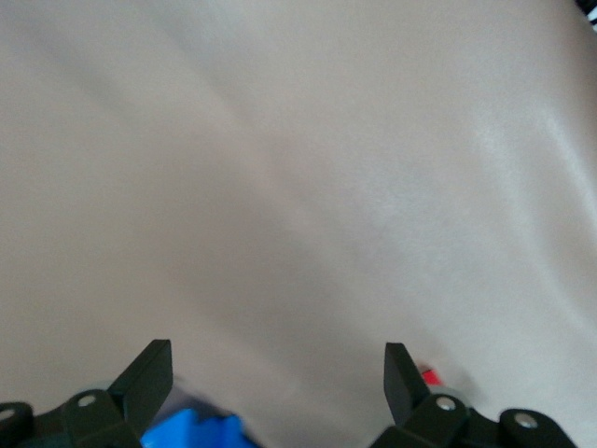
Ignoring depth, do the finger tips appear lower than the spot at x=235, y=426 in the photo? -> No.
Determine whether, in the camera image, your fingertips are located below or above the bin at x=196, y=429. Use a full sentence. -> In the camera image, the fingertips are above the bin at x=196, y=429.
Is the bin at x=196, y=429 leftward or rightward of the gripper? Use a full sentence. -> The lateral correction needed for the bin at x=196, y=429 is to the left.
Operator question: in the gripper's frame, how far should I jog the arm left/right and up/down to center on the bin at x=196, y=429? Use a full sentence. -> To center the bin at x=196, y=429 on the tool axis, the gripper moves 3.9 inches to the left and 6.5 inches down.
